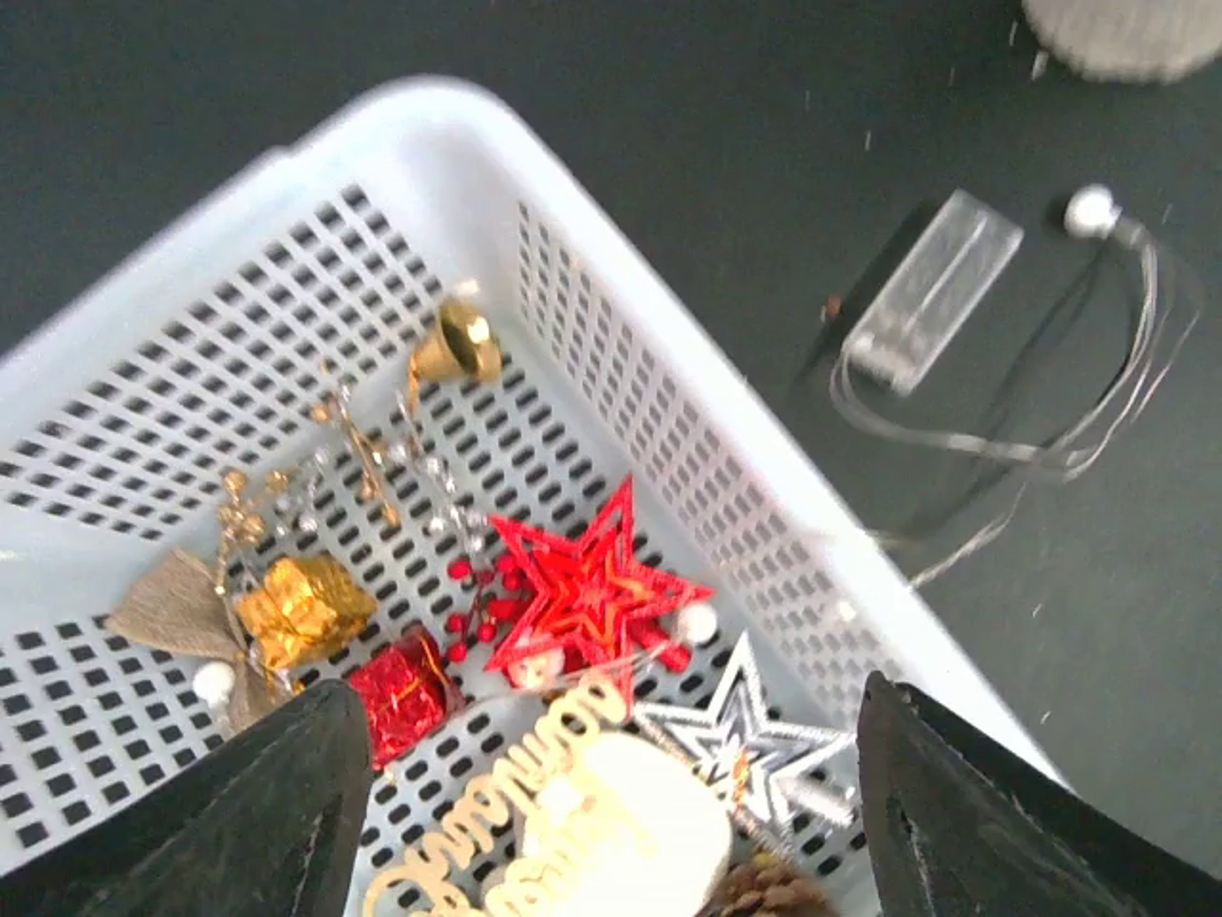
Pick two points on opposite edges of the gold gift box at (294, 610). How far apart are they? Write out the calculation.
Actual span ≈ 4.0 cm
Edges: (263, 576), (333, 653)
Span in the image = sqrt((333 - 263)^2 + (653 - 576)^2) = 104 px
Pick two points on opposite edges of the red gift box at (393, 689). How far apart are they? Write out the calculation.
Actual span ≈ 3.4 cm
Edges: (371, 661), (428, 735)
Span in the image = sqrt((428 - 371)^2 + (735 - 661)^2) = 93 px
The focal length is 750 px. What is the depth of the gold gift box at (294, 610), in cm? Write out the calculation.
Distance from the camera = focal length * actual span / span in the image = 750 * 4.0 / 104 = 28.8 cm
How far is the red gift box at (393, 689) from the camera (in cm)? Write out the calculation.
Distance from the camera = focal length * actual span / span in the image = 750 * 3.4 / 93 = 27.4 cm
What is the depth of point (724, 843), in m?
0.28
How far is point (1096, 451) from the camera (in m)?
0.30
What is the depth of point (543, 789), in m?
0.28
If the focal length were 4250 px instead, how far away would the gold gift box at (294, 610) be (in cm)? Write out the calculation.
Distance from the camera = focal length * actual span / span in the image = 4250 * 4.0 / 104 = 163.5 cm
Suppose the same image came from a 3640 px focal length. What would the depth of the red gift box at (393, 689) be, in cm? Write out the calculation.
Distance from the camera = focal length * actual span / span in the image = 3640 * 3.4 / 93 = 133.1 cm
